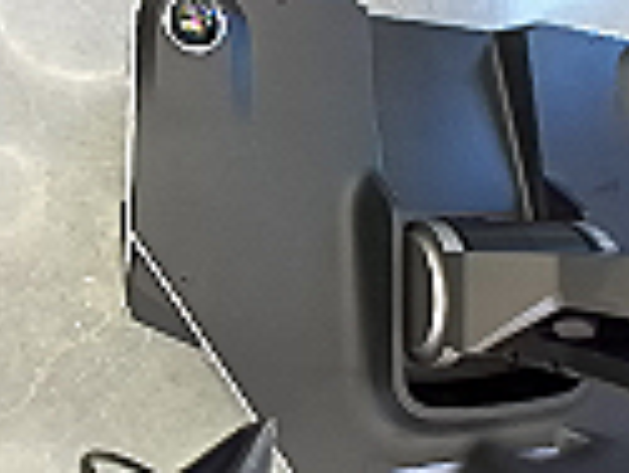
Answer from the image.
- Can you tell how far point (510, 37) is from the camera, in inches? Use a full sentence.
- Measured from the camera, point (510, 37) is 20.8 in away.
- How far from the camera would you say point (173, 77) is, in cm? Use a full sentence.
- Point (173, 77) sits 40.9 cm from the camera.
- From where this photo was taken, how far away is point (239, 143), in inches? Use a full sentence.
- The distance between the lens and point (239, 143) is 16.3 in.
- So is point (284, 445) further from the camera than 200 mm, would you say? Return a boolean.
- True
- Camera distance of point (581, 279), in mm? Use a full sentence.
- Point (581, 279) has a depth from the camera of 250 mm.
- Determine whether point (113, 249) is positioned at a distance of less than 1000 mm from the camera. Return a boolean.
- True
